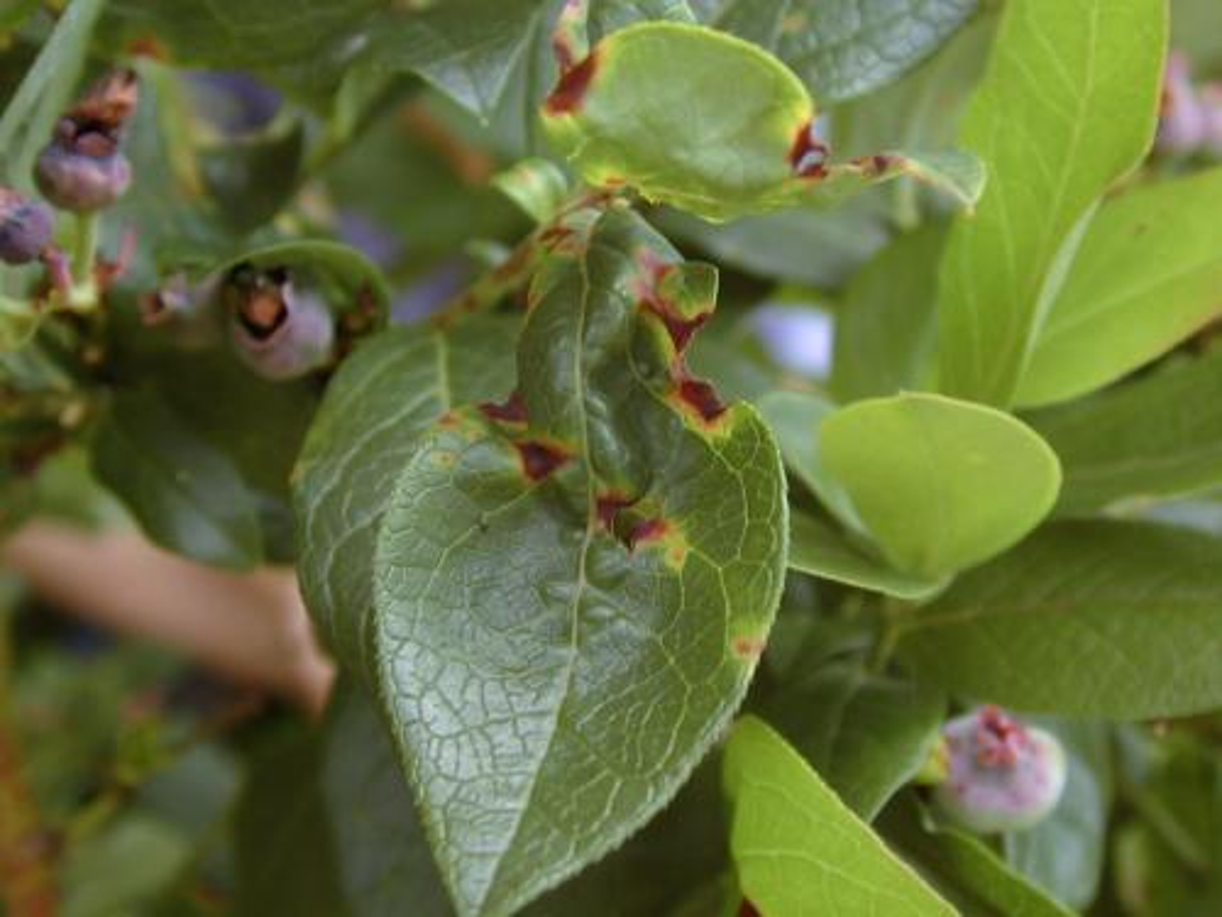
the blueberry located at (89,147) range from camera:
23 cm
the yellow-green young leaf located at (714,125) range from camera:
20 cm
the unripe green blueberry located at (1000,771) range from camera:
24 cm
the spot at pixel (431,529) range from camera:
21 cm
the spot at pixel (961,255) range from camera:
24 cm
